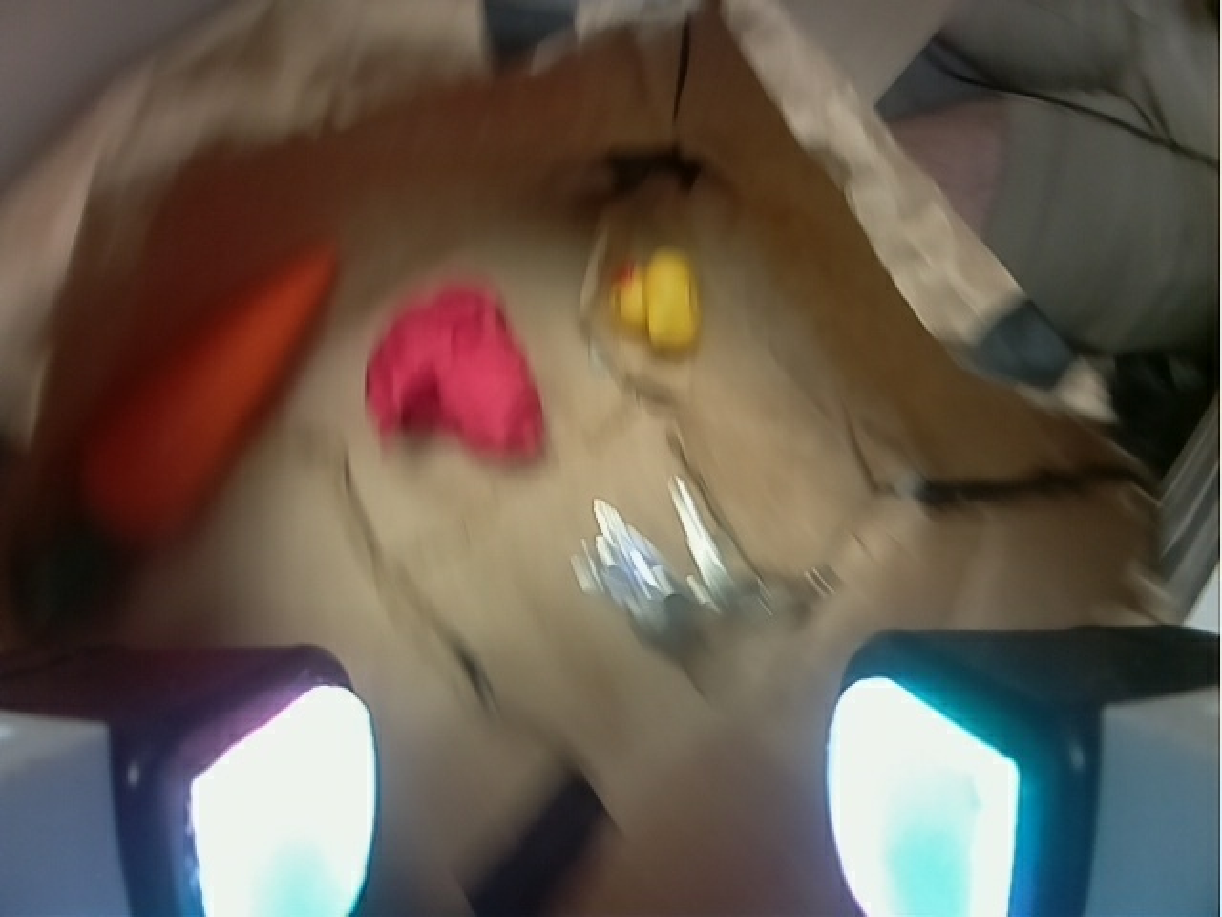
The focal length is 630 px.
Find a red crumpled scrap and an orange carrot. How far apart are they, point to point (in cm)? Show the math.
Red crumpled scrap: pixel (455, 373), depth ≈ 17.7 cm
Orange carrot: pixel (191, 411), depth ≈ 17.5 cm
Difference across the image ≈ 7.6 cm
Depth difference = 17.7 - 17.5 = 0.2 cm
Straight-line distance = √(difference across the image² + depth difference²) = √(7.6² + 0.2²) = 7.6 cm
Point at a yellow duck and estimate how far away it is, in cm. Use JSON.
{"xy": [653, 300], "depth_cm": 20.9}
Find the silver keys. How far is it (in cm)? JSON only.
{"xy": [659, 560], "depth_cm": 21.7}
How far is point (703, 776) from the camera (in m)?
0.202
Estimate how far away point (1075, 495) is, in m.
0.150
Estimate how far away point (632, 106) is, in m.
0.159
